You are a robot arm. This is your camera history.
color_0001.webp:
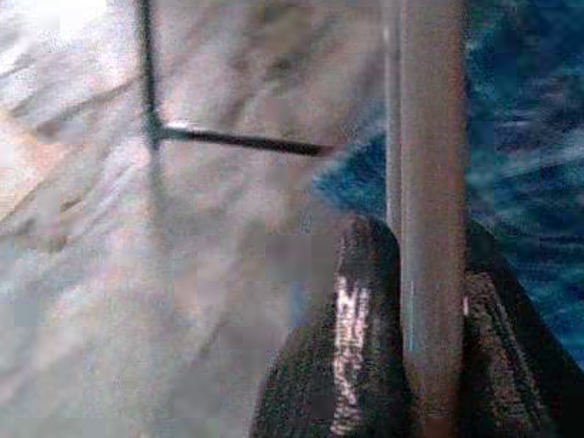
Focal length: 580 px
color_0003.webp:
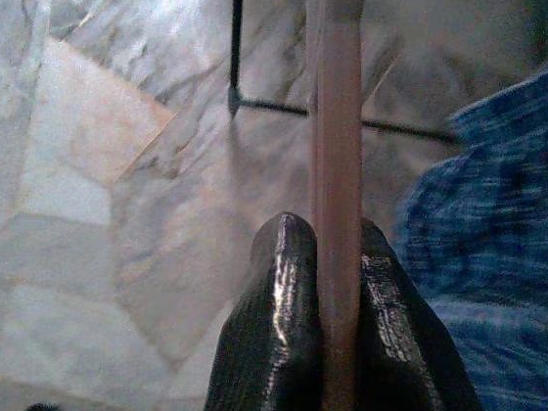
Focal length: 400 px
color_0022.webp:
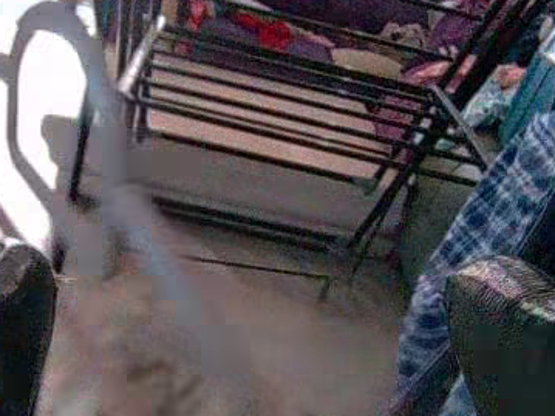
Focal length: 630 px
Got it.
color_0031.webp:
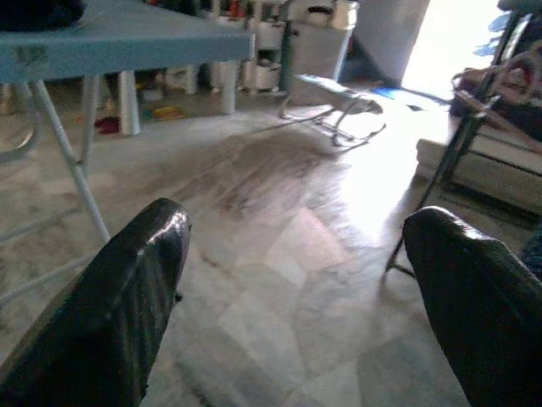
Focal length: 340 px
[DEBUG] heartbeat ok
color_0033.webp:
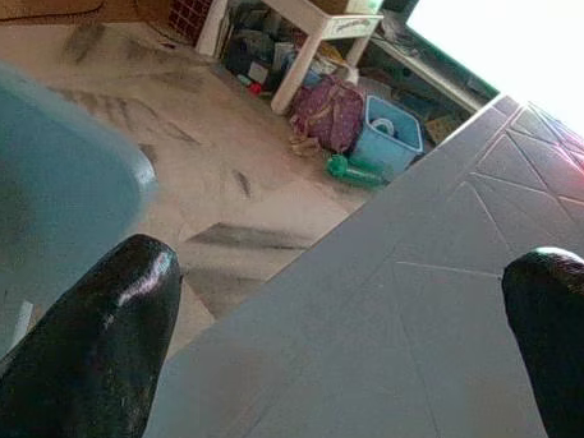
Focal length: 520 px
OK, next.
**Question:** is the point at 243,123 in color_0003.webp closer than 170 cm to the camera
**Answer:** Yes

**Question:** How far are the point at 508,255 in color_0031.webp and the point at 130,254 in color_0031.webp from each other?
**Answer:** 7.6 cm

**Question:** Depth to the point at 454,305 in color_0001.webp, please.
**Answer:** 6.4 cm, roughly.

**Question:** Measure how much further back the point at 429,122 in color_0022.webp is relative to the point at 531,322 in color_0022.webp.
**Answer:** Around 109.4 cm deeper.

